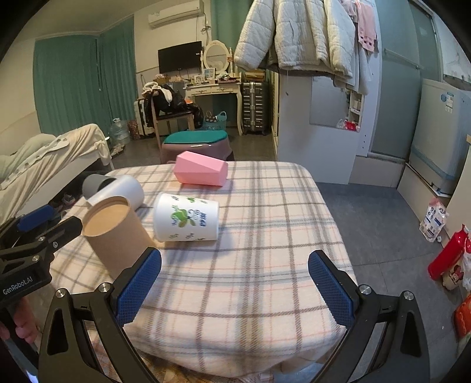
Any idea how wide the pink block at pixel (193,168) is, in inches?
About 2.3 inches.
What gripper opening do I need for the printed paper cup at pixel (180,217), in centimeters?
About 5.7 centimeters.
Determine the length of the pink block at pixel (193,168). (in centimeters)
About 10.7 centimeters.
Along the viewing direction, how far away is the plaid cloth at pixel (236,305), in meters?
About 0.173 meters.
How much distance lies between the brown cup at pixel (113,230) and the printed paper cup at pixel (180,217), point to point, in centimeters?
About 8.4 centimeters.
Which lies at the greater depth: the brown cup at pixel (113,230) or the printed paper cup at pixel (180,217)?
The printed paper cup.
